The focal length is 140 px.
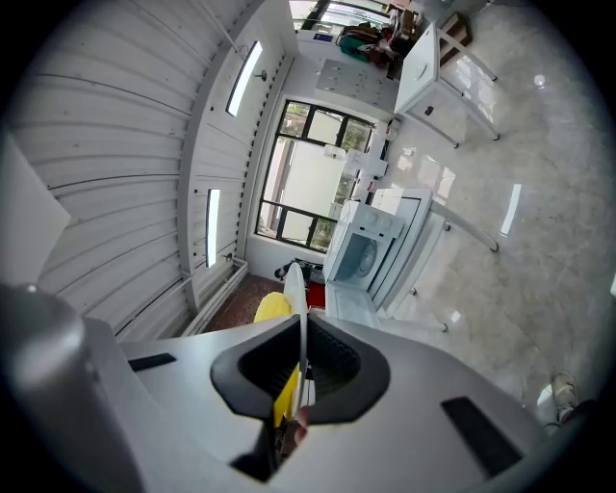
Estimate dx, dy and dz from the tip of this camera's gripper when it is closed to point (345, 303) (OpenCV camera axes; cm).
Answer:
(18.1, 22.3, 53.8)

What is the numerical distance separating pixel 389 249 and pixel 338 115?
385.2 cm

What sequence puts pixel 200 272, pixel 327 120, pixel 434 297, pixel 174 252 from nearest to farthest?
pixel 434 297 < pixel 174 252 < pixel 200 272 < pixel 327 120

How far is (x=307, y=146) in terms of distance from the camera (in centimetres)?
312.0

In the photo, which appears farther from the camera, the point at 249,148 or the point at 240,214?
the point at 240,214

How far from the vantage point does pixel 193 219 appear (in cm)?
186.7

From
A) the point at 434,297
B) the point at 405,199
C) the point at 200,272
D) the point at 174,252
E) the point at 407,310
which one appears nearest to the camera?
the point at 405,199

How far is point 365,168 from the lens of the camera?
8.557ft

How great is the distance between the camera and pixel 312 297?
3.11 metres

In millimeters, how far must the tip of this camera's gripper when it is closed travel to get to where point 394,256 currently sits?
685

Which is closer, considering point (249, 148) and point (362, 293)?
point (362, 293)

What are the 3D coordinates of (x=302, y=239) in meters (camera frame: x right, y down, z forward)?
(-0.142, -0.159, 3.923)

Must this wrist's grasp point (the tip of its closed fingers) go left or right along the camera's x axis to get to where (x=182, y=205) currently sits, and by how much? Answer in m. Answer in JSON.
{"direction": "left", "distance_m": 1.557}

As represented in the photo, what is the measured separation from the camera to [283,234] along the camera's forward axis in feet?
12.81

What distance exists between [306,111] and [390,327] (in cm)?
431.3

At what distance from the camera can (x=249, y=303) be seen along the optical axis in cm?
306.5

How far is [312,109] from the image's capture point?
2762mm

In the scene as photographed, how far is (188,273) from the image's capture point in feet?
5.94

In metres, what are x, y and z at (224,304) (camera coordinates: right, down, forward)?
(-1.819, 1.306, 2.801)

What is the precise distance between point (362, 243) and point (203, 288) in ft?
10.21

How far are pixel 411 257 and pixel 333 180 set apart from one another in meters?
3.26

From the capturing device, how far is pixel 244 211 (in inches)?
131.72

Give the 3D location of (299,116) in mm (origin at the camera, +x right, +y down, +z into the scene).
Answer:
(-197, -3111, 2854)

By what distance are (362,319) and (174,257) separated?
2.40 meters

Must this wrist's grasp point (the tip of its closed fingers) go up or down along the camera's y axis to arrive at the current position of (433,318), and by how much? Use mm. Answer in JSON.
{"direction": "down", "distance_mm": 586}

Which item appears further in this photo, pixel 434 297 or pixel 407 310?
pixel 407 310

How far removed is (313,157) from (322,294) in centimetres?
326.3
